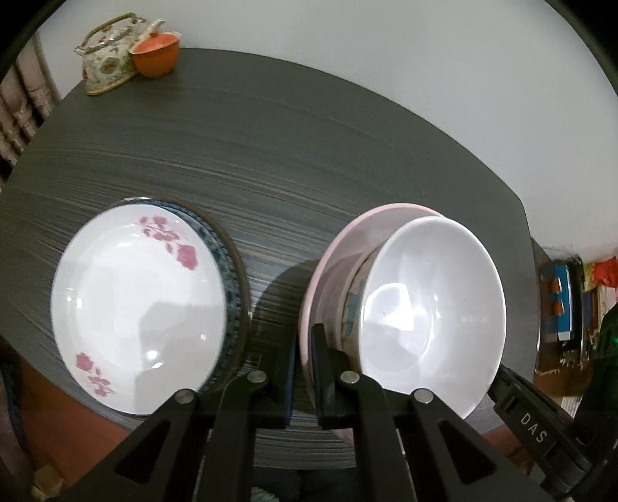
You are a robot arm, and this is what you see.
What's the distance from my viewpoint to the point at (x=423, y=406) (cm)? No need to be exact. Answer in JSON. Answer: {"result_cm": 6}
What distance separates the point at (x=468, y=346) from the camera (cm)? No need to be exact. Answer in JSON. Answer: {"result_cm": 13}
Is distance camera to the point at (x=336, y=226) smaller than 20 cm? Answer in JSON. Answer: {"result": false}
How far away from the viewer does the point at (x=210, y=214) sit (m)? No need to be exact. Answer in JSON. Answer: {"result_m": 0.21}
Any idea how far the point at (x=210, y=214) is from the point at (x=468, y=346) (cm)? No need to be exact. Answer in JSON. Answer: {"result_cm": 24}
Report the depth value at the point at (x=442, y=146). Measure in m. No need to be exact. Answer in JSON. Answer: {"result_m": 0.36}
